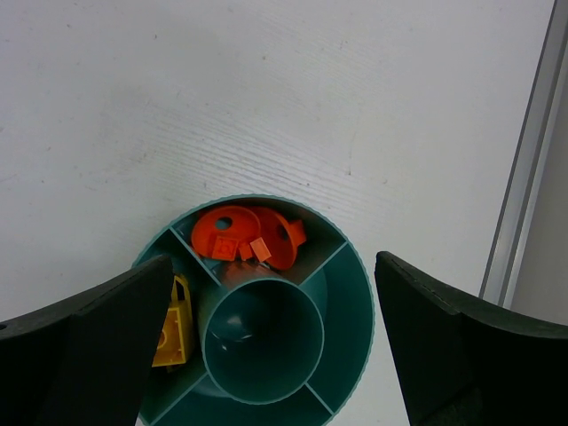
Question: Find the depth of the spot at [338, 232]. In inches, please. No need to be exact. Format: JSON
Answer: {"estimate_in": 8}

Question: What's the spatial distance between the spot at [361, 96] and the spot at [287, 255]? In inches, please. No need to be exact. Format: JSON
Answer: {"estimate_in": 7}

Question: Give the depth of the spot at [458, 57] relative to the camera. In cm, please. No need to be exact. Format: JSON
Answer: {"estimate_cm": 35}

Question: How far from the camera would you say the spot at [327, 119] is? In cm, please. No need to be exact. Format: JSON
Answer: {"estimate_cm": 31}

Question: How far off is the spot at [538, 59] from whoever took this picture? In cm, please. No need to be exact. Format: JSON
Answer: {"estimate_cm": 38}

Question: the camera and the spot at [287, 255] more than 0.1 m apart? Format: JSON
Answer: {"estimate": true}

